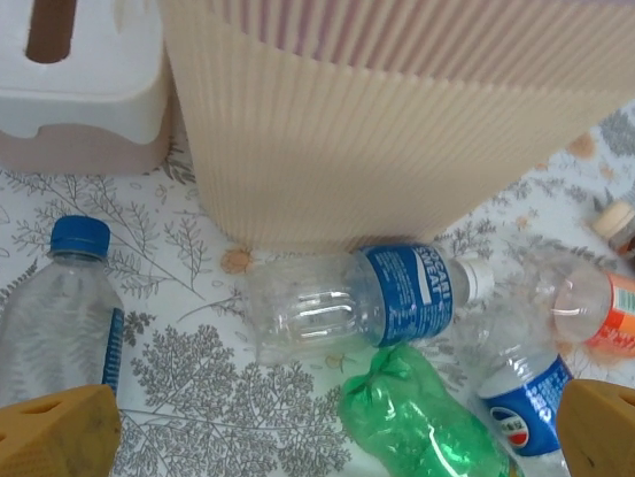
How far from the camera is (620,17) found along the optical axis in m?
0.12

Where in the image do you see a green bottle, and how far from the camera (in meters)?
(436, 439), 0.238 meters

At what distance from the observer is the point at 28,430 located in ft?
0.24

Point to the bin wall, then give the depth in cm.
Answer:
(424,110), 16.4 cm

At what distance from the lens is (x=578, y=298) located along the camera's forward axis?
0.30 m

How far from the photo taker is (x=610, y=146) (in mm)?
436

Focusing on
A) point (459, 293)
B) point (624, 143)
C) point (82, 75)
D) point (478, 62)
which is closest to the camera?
point (478, 62)

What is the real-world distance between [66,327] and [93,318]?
0.052 feet

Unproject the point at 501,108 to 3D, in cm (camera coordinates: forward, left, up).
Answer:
(16.5, -6.8, 4.8)

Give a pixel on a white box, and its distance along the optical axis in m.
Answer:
(64, 63), 0.251 m

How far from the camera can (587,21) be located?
123mm

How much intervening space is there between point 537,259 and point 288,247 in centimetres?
19.2

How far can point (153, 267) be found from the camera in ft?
0.99

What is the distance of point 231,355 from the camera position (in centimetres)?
29.1

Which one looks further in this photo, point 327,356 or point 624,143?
point 624,143

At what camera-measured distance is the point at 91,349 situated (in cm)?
27.5

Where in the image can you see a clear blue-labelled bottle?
[362, 300]

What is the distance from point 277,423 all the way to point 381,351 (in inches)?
3.10

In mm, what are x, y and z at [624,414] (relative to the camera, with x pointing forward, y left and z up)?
(72, -50, -29)

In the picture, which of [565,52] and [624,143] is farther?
[624,143]

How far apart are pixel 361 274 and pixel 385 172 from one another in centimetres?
7.6
